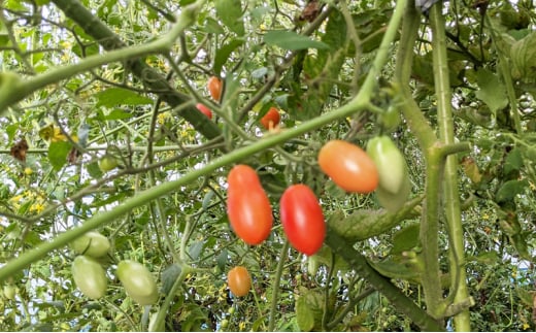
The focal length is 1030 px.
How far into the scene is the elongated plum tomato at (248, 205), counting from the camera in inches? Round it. 24 inches
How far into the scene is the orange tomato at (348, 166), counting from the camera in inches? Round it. 23 inches
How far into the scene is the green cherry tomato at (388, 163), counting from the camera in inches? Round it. 24 inches
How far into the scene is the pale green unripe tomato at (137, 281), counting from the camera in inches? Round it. 31 inches
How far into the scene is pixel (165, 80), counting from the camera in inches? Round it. 28 inches
